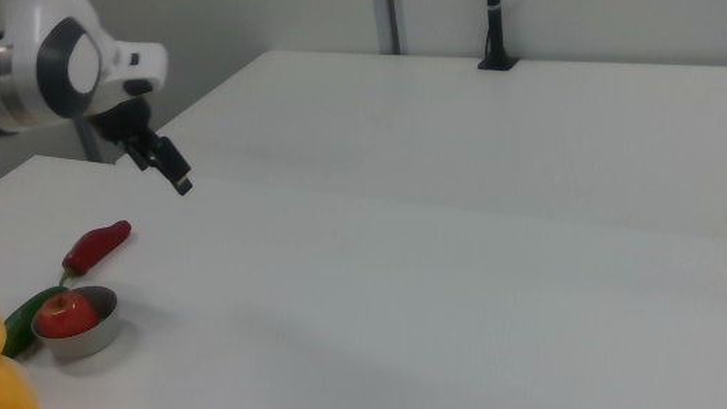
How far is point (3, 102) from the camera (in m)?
0.889
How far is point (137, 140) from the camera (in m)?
1.085
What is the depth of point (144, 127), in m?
1.077
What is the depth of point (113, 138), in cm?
107.1
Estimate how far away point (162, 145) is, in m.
1.072
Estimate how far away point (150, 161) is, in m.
1.107
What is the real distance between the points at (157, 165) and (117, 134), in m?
0.069
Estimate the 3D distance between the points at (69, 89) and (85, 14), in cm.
11.0
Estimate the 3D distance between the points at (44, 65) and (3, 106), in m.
0.065
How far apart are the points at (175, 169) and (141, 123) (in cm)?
7.4
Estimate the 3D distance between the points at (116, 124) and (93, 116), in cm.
2.8
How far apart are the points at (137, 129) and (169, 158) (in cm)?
5.3
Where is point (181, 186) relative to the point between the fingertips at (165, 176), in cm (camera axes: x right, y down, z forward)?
3.2, 1.7, -4.8
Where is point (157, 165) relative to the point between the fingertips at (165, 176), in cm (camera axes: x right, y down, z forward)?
0.7, -0.9, -7.5
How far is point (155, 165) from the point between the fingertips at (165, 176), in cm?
7.6
